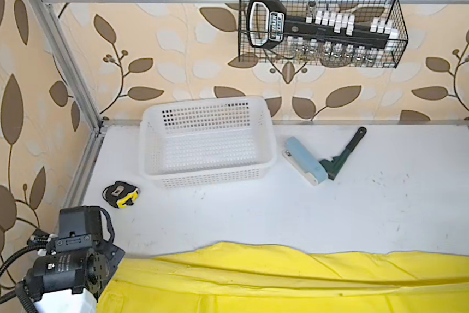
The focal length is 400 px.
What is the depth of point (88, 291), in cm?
50.7
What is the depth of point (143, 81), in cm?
114.6
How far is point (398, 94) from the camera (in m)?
1.188
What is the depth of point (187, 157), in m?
1.147
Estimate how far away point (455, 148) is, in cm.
117.9
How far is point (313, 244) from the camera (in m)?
0.969
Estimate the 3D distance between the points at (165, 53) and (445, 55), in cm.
75.7
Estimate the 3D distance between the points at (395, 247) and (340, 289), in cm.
24.5
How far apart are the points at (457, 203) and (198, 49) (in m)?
0.789
